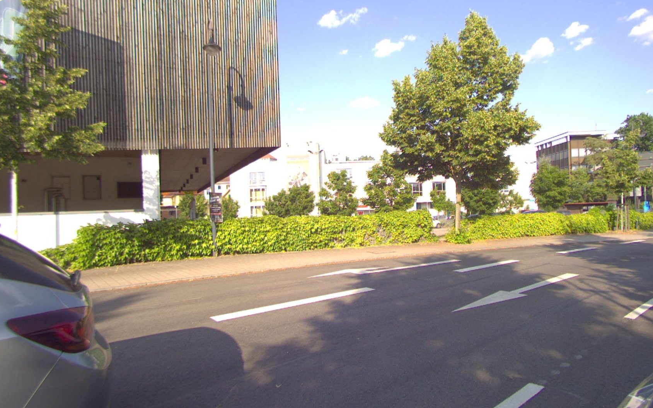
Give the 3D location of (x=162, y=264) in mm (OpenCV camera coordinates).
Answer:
(-4211, 1497, 9925)

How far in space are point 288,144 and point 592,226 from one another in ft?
204

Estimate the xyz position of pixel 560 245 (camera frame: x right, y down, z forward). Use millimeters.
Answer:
(8895, 1522, 14454)

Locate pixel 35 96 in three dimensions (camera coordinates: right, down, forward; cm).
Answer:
(-598, -213, 799)

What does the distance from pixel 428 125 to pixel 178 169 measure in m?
15.1

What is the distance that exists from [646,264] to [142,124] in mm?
14477

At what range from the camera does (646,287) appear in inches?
276

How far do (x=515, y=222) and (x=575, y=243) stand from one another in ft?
9.07

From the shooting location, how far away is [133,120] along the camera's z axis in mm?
11688

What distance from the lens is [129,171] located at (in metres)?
17.3

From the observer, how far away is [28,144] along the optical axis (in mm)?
7367

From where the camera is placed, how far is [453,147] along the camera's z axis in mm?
16742

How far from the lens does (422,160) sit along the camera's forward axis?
51.2 feet

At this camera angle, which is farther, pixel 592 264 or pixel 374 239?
pixel 374 239

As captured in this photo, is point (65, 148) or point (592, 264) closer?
point (65, 148)

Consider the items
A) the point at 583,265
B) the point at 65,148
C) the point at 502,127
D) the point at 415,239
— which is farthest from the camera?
the point at 415,239

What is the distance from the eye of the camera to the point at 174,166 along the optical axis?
2139 cm

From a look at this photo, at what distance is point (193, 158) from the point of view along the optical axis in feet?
61.3

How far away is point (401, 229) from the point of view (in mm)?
15063

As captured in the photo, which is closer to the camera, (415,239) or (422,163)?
(415,239)

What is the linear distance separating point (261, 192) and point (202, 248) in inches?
2741

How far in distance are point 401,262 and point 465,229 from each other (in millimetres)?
6568

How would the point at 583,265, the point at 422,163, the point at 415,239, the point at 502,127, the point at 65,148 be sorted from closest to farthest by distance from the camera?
1. the point at 65,148
2. the point at 583,265
3. the point at 502,127
4. the point at 415,239
5. the point at 422,163
